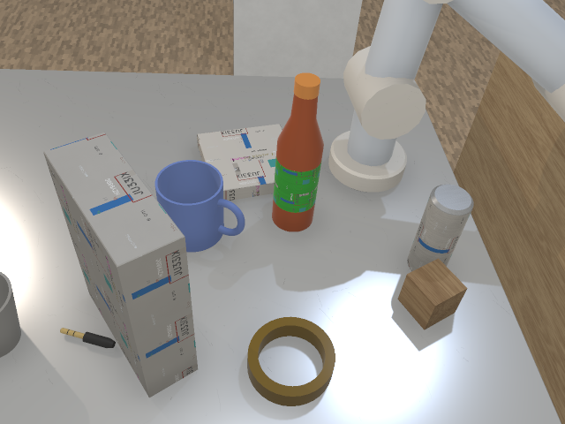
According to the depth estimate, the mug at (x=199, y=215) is 69.0 cm from the camera.
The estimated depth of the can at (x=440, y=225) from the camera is 65.1 cm.
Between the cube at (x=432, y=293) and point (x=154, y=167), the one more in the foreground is the cube at (x=432, y=293).
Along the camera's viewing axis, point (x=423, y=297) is 65.0 cm out.
